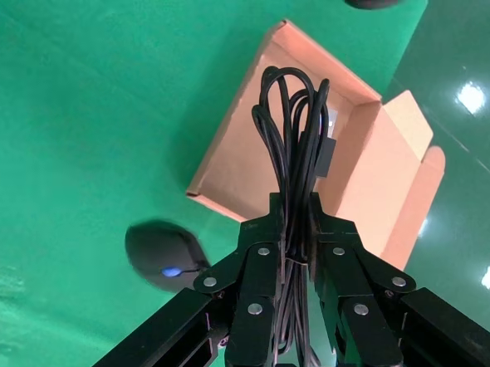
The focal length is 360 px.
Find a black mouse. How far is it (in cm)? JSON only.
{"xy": [164, 251], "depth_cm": 42.4}
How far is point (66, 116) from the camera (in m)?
0.366
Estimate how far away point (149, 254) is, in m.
0.416
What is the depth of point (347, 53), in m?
0.511
